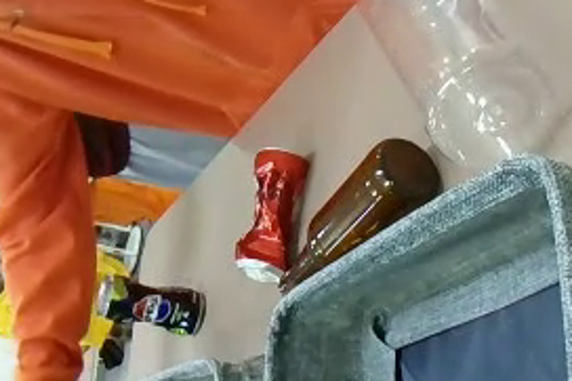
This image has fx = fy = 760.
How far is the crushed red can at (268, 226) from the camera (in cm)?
72.5
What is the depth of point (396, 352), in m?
0.52
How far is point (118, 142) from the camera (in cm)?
229.9
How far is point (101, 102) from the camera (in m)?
0.86
